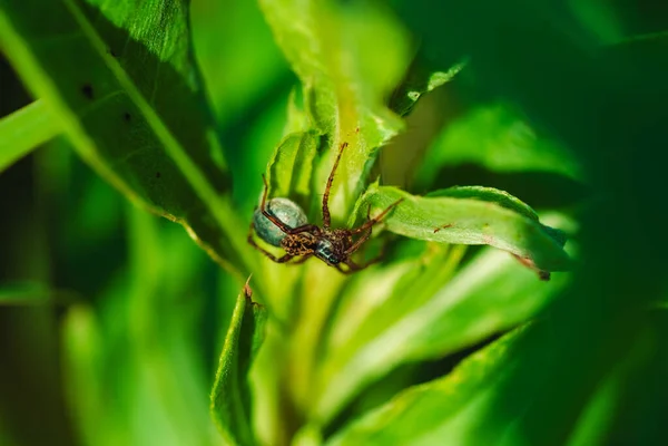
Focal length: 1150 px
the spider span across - 1.4 cm
